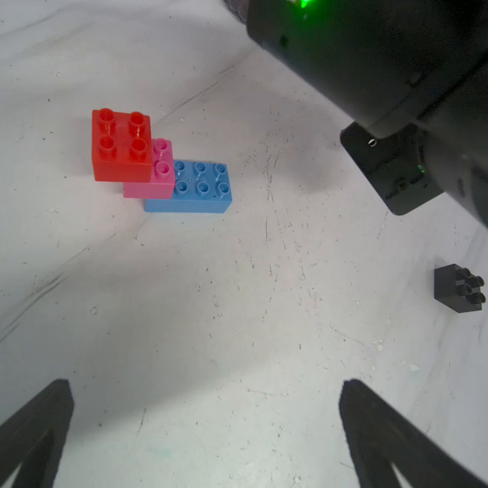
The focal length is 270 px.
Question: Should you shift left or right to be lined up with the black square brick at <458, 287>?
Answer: Right!

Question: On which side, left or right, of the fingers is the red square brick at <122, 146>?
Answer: The red square brick at <122, 146>? left.

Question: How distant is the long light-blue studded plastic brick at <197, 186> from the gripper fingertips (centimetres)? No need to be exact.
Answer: The fingertips are 13 centimetres from the long light-blue studded plastic brick at <197, 186>.

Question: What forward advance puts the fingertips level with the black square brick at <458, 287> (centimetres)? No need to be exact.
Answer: 14 centimetres more.

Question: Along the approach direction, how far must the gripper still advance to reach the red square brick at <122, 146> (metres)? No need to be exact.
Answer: I'd say 0.09 metres.

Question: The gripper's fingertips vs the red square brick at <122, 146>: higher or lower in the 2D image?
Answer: In the 2D image, the gripper's fingertips appear lower than the red square brick at <122, 146>.

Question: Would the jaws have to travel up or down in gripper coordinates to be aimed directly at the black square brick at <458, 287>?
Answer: For pointing at the black square brick at <458, 287>, the required vertical shift in the gripper's own frame is down.

